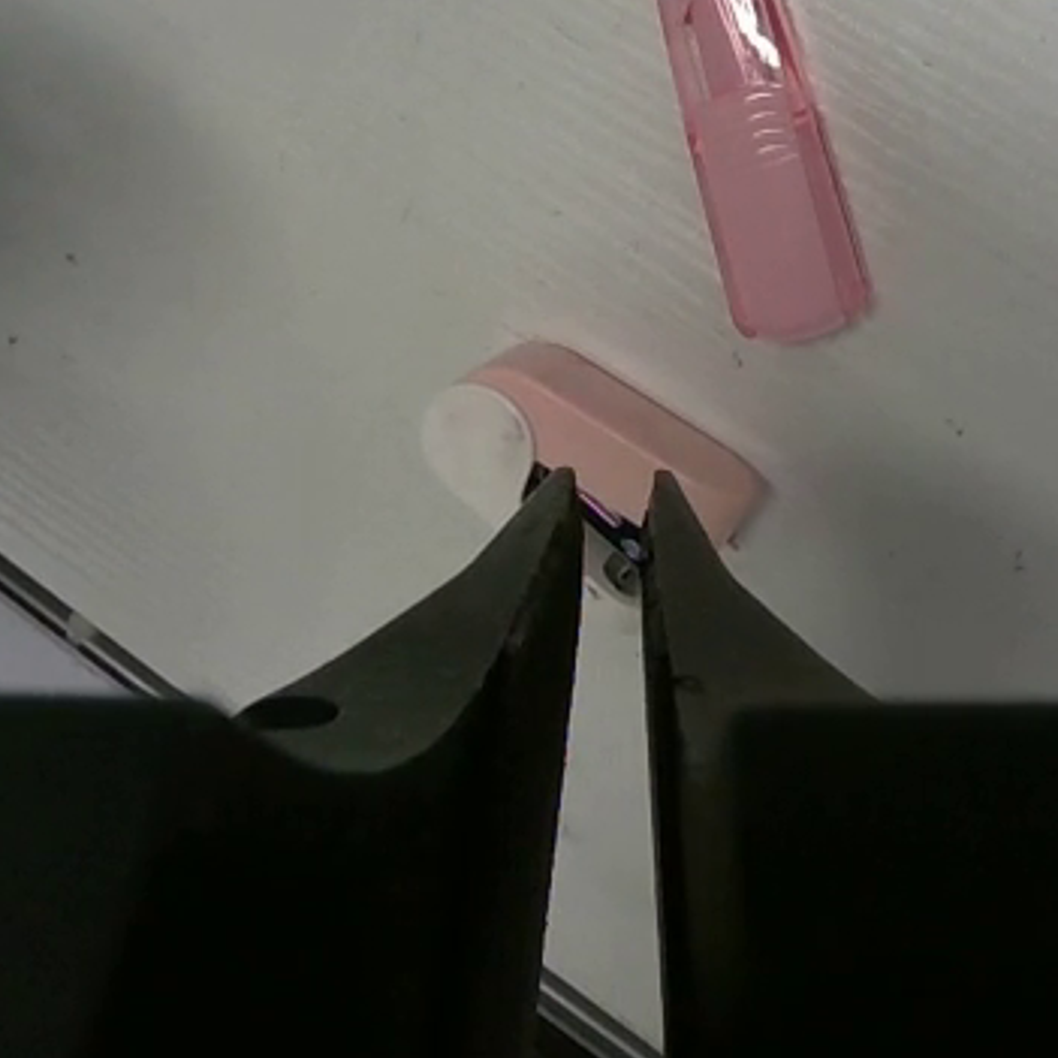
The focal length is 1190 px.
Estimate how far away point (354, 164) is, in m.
0.265
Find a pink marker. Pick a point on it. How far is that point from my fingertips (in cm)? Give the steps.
Where the fingertips would meet: pixel (610, 496), depth: about 14.9 cm
Pink marker: pixel (764, 164), depth: about 22.2 cm
Forward = object depth - fingertip depth = 22.2 - 14.9 = 7.3 cm
Right of the fingertips: about 2.6 cm
Down from the fingertips: about -5.4 cm
Distance = sqrt(forward^2 + right^2 + down^2) = sqrt(7.3^2 + 2.6^2 + (-5.4)^2) = 9.4 cm
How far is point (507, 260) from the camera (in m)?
0.259
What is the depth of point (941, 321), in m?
0.231
